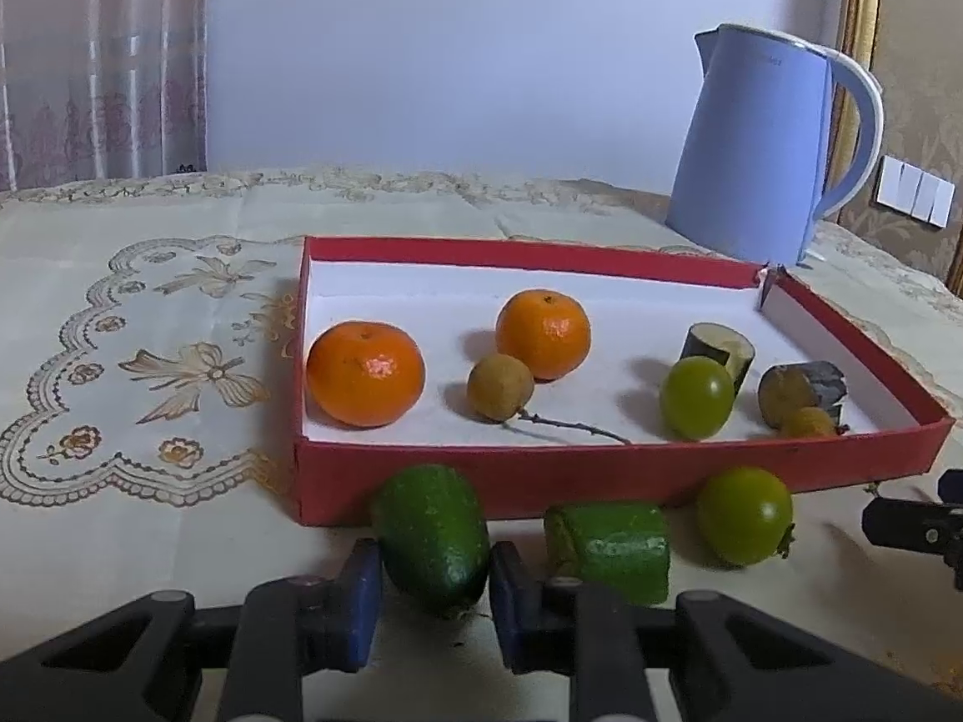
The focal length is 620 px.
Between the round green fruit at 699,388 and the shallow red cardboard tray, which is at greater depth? the round green fruit
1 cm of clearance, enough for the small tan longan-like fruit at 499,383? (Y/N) N
